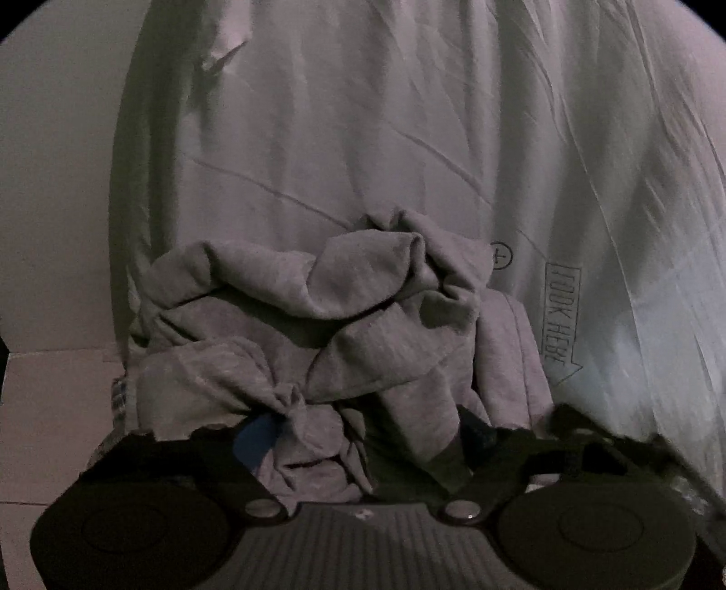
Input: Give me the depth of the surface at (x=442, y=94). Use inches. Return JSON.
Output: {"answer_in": 5}
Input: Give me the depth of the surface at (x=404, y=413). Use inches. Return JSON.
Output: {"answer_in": 5}
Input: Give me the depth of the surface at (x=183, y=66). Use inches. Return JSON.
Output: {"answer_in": 4}
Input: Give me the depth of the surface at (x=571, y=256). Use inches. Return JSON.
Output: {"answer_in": 10}
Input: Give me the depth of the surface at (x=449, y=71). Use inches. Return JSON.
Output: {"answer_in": 5}
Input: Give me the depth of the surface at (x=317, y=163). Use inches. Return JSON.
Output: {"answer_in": 6}
